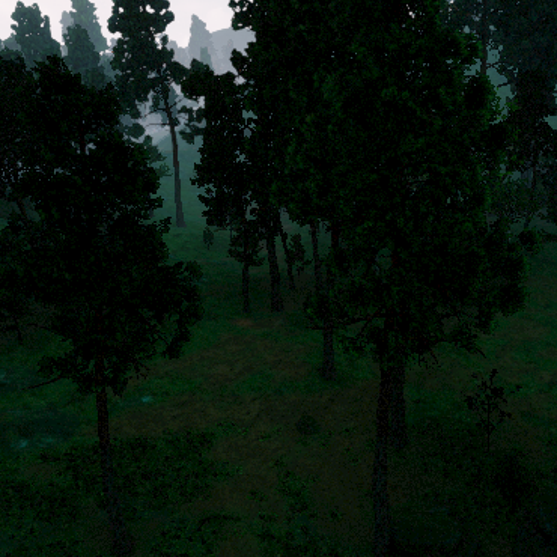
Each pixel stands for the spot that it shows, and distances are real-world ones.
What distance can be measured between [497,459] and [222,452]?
18773 mm

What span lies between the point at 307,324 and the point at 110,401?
21202mm

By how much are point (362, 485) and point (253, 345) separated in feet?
63.8

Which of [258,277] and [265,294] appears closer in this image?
[265,294]

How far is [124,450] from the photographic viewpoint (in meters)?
35.5

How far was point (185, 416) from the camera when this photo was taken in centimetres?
3945

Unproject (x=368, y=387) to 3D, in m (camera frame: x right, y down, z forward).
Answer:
(7.96, 9.19, 42.04)

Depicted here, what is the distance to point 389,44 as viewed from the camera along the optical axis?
16093mm

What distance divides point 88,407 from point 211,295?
892 inches

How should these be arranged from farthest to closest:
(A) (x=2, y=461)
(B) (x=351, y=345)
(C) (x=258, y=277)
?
(C) (x=258, y=277) > (A) (x=2, y=461) > (B) (x=351, y=345)

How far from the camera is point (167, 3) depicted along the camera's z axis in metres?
74.4

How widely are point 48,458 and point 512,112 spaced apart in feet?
198

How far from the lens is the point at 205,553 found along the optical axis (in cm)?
2818

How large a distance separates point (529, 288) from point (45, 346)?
52706 mm

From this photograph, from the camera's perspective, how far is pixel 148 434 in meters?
37.6

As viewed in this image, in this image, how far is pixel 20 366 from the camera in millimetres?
43240

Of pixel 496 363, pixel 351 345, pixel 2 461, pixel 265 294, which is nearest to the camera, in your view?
pixel 351 345

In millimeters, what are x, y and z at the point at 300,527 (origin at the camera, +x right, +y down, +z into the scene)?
(1533, 14010, 29466)

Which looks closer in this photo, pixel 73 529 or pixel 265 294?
pixel 73 529

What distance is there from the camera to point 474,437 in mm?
34598

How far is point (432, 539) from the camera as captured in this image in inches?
991

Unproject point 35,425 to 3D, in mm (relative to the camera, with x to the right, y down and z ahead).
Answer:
(-16193, 9707, 37048)

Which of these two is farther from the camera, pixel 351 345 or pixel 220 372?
pixel 220 372
